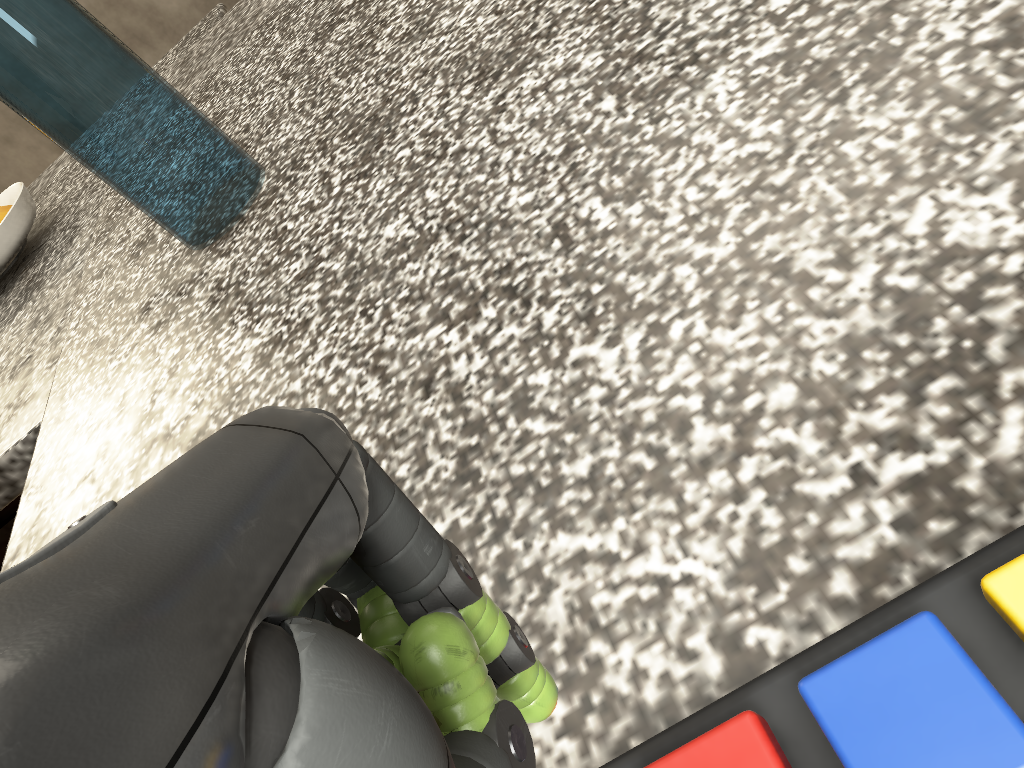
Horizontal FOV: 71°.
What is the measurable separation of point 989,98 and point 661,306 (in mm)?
165

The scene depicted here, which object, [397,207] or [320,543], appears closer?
[320,543]

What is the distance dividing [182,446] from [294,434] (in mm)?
483

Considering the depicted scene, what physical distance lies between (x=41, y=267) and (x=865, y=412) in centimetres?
127.1

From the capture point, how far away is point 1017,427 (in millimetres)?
238

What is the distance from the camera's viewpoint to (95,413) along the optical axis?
2.246 feet

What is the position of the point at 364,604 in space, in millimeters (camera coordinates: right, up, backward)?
(-35, -53, -171)

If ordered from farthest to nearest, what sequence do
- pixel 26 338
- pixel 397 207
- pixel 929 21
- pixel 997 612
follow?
pixel 26 338
pixel 397 207
pixel 929 21
pixel 997 612

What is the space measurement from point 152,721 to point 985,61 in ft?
1.302

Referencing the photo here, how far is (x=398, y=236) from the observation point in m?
0.538

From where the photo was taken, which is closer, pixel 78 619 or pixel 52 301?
pixel 78 619

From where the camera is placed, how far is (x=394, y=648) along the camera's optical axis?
155 mm

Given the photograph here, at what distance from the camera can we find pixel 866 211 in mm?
316

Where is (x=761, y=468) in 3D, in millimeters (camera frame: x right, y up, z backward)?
(98, -33, -281)

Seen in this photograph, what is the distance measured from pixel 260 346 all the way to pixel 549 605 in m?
0.365

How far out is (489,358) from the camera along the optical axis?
40.6 cm

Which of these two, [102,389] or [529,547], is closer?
[529,547]

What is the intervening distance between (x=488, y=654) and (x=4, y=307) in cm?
129.1

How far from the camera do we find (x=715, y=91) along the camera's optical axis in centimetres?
41.9

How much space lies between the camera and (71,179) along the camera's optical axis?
4.576ft

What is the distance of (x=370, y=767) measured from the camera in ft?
0.299

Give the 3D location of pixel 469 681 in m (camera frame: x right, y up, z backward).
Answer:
(-0.008, -0.059, -0.141)

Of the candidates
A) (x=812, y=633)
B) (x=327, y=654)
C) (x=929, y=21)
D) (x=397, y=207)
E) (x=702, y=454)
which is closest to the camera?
(x=327, y=654)
